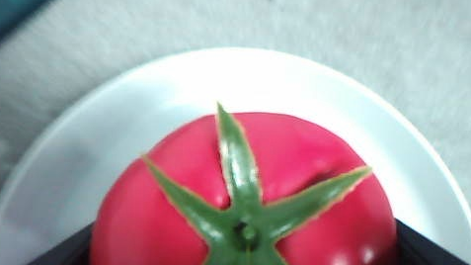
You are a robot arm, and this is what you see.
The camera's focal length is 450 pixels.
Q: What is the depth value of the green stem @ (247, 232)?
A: approx. 10.0 cm
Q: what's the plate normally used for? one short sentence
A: It's used for holding or serving food.
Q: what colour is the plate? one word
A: White
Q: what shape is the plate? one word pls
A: Round
